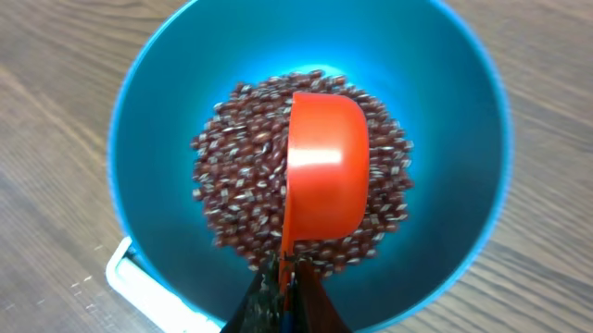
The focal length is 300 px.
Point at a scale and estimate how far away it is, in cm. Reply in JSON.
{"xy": [153, 300], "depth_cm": 20.0}
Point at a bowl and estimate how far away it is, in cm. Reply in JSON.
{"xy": [406, 51], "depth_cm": 15.6}
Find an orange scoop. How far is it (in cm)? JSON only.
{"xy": [328, 135], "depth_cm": 10.1}
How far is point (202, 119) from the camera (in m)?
0.184
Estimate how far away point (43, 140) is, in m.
0.253
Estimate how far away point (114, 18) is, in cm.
27.7
